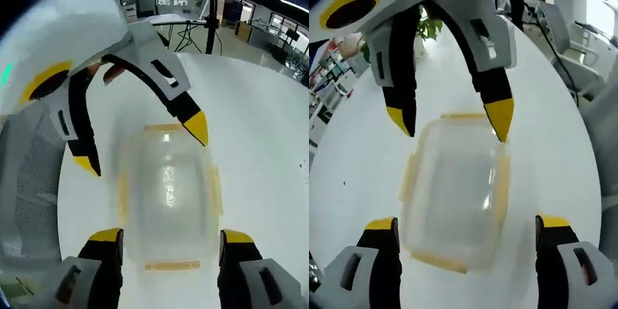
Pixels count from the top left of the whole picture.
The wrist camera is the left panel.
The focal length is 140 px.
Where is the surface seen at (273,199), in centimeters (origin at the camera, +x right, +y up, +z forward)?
(22.9, -8.4, 17.7)

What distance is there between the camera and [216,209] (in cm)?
19.2

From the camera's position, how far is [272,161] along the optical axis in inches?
8.22

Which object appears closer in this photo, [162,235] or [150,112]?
[162,235]

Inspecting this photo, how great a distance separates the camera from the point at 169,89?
88 mm

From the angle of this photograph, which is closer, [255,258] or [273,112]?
[255,258]

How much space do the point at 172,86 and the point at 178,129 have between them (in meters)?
0.18

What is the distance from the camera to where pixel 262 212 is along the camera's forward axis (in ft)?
0.57

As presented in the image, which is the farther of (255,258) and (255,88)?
(255,88)

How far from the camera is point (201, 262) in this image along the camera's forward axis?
6.21 inches

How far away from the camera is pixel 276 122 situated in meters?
0.25

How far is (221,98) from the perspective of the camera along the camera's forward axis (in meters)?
0.29

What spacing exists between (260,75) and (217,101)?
1.069 feet

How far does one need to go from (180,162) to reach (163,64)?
0.18 meters

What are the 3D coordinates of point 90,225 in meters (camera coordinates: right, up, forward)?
(-0.122, -0.126, 0.205)

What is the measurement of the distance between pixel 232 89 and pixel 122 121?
311mm

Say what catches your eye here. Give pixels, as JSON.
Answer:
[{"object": "chair", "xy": [24, 193]}]

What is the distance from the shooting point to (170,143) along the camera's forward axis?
9.95 inches
